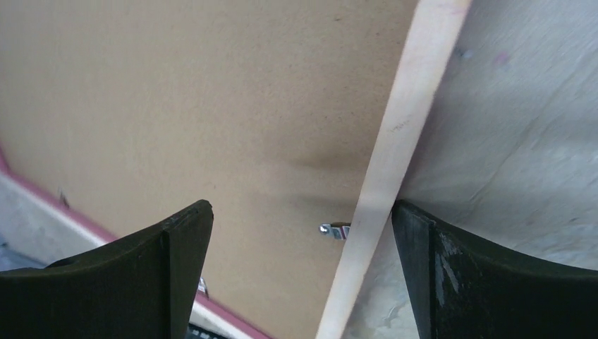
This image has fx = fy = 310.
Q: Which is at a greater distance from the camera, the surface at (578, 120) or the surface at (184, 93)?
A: It's the surface at (184, 93).
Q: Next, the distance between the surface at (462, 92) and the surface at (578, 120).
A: Around 3.8 centimetres.
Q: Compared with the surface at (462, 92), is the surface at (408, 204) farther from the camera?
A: yes
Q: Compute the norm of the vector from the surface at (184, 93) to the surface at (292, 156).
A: About 7.6 centimetres.
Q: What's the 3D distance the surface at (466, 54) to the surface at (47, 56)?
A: Around 28.8 centimetres.
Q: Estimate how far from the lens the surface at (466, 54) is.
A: Maybe 11.0 centimetres.
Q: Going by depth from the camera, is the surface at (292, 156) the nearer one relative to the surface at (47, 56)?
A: yes
